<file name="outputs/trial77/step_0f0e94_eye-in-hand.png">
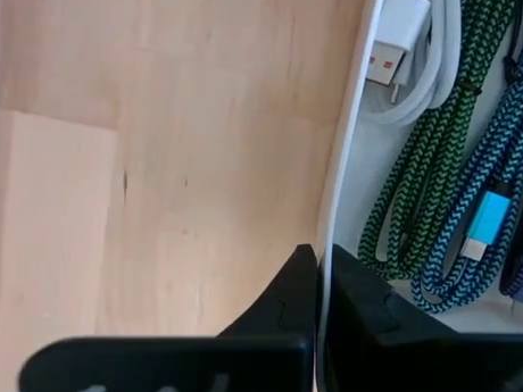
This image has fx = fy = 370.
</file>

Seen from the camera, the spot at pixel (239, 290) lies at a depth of 161mm.
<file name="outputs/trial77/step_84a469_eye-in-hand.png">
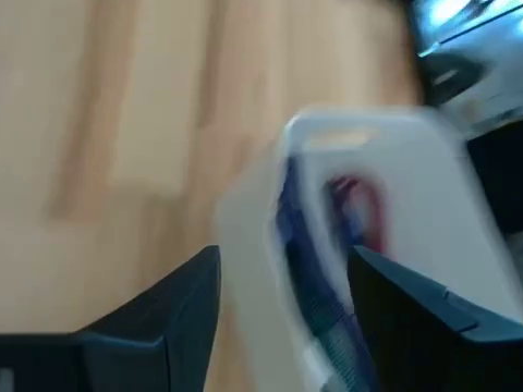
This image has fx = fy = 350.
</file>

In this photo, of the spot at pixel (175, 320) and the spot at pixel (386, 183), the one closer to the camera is the spot at pixel (175, 320).
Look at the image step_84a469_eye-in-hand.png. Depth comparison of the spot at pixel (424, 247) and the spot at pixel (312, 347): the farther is the spot at pixel (424, 247).
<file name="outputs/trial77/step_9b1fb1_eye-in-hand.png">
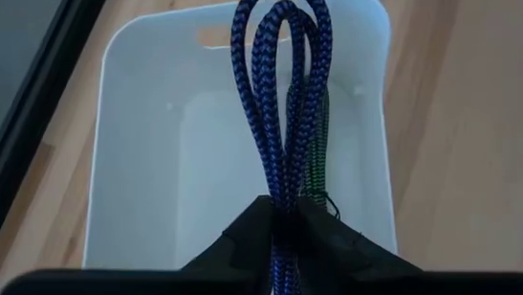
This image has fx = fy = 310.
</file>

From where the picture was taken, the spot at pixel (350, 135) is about 201mm away.
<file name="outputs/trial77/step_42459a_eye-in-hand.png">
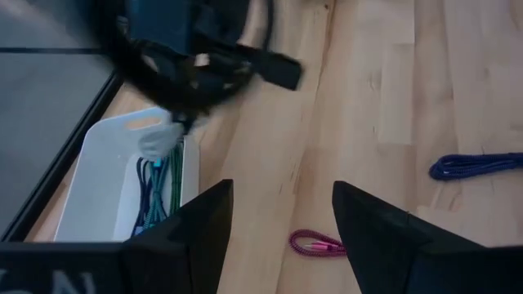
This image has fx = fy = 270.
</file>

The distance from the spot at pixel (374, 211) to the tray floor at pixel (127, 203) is 383mm.
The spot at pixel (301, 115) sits 395mm from the camera.
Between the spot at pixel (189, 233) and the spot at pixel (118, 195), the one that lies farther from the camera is the spot at pixel (118, 195).
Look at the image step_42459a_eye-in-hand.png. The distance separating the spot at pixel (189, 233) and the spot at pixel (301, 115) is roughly 348mm.
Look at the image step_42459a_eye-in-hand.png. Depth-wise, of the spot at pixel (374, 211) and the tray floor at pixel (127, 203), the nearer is the spot at pixel (374, 211).
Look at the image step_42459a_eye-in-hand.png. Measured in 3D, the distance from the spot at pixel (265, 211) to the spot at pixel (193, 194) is 100mm.
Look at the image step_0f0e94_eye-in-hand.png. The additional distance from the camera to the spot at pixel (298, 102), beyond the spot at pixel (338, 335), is 62mm.
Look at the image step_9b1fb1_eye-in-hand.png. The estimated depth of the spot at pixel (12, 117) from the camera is 230mm.
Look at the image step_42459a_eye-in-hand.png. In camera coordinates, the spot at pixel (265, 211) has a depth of 332mm.
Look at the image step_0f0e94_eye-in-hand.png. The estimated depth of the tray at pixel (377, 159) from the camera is 135mm.
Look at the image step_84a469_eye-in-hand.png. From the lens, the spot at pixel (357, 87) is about 340mm away.
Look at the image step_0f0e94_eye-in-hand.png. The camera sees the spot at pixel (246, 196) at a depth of 152mm.
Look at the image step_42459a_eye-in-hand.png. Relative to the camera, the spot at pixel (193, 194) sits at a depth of 353mm.
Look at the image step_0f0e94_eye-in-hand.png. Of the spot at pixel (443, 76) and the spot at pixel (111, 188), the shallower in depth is the spot at pixel (443, 76).
